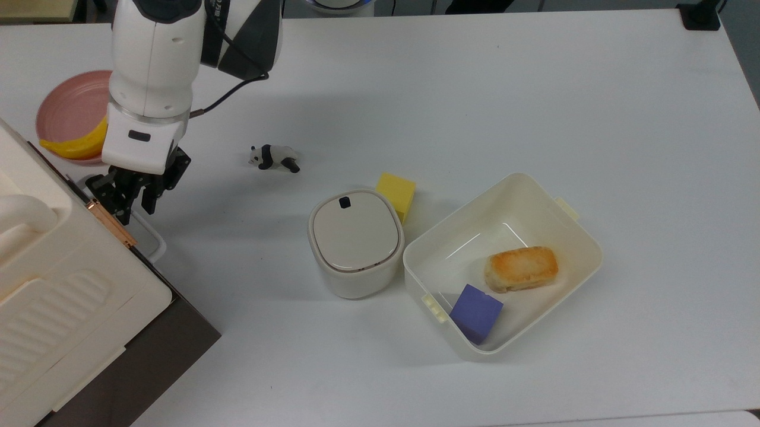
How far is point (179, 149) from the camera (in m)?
0.730
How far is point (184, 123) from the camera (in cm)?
61.5
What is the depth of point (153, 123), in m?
0.578
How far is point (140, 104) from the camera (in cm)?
56.0
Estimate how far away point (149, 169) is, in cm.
57.2
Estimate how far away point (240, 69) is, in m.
0.628
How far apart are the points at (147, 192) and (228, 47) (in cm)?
26.2
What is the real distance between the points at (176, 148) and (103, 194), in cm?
10.4
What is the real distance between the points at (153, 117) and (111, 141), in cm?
4.9
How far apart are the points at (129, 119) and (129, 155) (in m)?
0.043
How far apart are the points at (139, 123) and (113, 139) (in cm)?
3.2
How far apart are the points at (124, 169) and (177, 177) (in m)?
0.103
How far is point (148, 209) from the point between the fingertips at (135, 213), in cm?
1.9
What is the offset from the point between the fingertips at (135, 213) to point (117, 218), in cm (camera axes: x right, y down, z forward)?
-1.0, 0.6, -3.1
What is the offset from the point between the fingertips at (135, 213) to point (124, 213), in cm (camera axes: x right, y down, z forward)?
0.2, -0.1, -3.5
